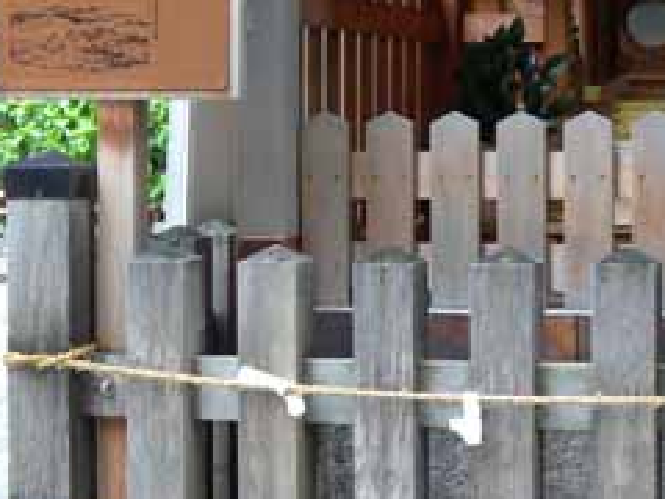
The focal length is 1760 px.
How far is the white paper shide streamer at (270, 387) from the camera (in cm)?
401.2
